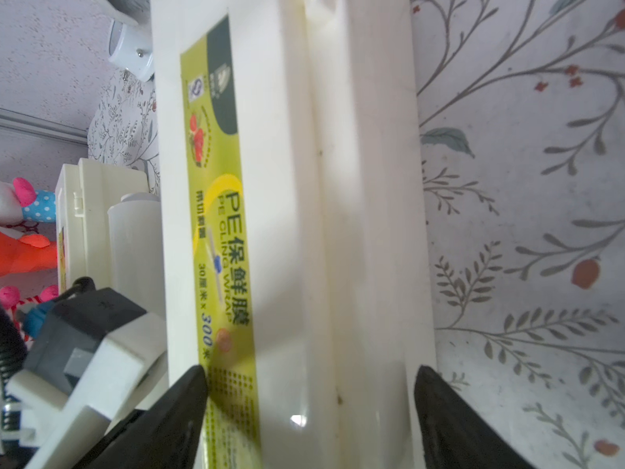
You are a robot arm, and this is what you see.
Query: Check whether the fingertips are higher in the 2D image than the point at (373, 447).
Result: Yes.
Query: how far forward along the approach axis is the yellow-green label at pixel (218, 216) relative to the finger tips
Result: Along the gripper's pointing direction, the yellow-green label at pixel (218, 216) lies ahead of the fingertips by 2.8 centimeters.
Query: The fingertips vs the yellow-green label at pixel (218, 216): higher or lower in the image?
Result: The fingertips are lower in the image.
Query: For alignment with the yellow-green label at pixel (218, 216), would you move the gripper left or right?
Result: To center on the yellow-green label at pixel (218, 216), the arm must translate left.
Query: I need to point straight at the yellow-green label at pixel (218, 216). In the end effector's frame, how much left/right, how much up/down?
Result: The sideways and vertical offset from the gripper's axis to the yellow-green label at pixel (218, 216) is 3.5 centimeters to the left and 4.9 centimeters up.
